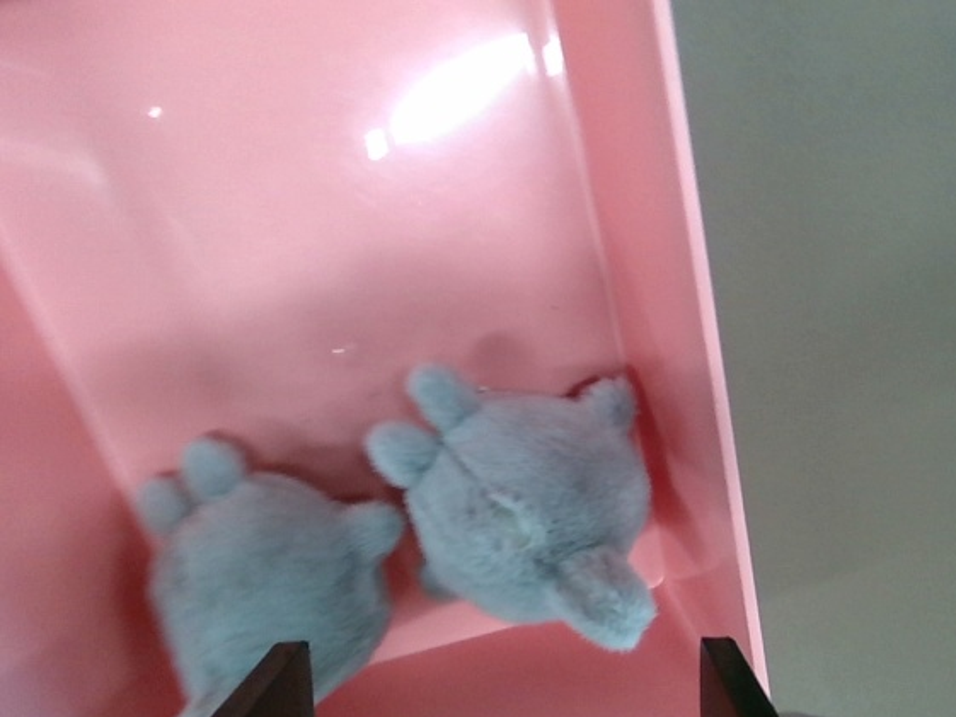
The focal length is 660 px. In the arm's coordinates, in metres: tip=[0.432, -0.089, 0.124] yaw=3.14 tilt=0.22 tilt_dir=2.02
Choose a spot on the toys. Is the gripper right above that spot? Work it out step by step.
Toys: pixel (264, 571)
Where the gripper would land: (495, 505)
Offset right in the picture ≈ -0.083 m
Offset up in the picture ≈ -0.019 m
Picture right, in the arm's axes = (cos(yaw), sin(yaw)) = (cos(3.14), sin(3.14)) = (-1.000, 0.002)
Picture up, in the arm's axes = (-sin(yaw), cos(yaw)) = (-0.002, -1.000)
Move = offset right · picture right + offset up · picture up = -0.083 · (-1.000, 0.002) + (-0.019) · (-0.002, -1.000) = (0.083, 0.019) m
Target = tip + move = (0.432, -0.089) + (0.083, 0.019) = (0.515, -0.070) m
Distance to move = √(0.083² + 0.019²) = 0.085 m
Lined up (within 0.02 m)? 0.085 ≥ 0.02, so no
